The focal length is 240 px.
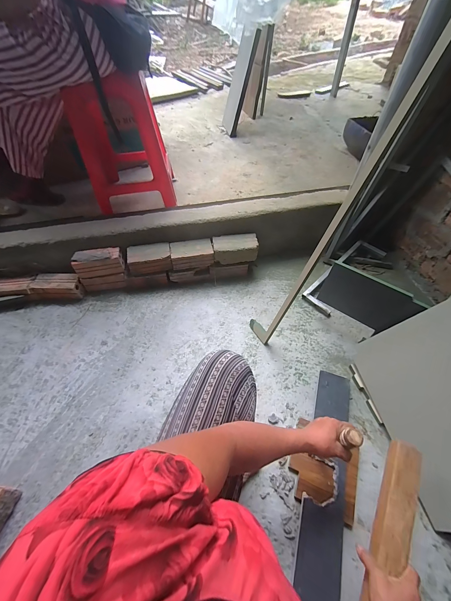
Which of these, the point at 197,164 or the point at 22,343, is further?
the point at 197,164

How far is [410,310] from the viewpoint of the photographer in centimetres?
71.5

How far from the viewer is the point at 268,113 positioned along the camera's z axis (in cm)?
183.7

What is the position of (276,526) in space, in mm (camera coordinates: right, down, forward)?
(124, 548, 577)

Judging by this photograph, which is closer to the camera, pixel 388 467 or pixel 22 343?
pixel 388 467

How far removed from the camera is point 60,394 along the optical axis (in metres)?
0.767

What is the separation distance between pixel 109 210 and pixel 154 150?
35.1 centimetres

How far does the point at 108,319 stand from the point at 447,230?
1324 mm

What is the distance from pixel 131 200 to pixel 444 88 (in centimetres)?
116.1

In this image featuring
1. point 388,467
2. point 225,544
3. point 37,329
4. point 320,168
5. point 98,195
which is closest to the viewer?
point 225,544

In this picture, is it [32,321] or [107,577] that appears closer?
[107,577]

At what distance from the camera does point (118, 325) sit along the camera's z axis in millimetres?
923

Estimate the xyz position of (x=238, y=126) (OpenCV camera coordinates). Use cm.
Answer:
(9.3, -120.8, 165.7)

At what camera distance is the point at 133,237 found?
3.127 feet

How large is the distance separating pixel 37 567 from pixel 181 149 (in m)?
1.774

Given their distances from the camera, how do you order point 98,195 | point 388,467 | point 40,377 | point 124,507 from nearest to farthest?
point 124,507 < point 388,467 < point 40,377 < point 98,195

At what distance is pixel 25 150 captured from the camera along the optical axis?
3.085ft

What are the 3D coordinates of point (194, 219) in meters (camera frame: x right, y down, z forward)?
(-0.124, -0.328, 0.962)

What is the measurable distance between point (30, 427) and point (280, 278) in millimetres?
1015

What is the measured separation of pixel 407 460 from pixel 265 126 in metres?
1.957

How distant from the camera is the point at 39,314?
3.141 ft

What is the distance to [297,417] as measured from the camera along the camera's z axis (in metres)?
0.724

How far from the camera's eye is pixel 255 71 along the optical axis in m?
1.604
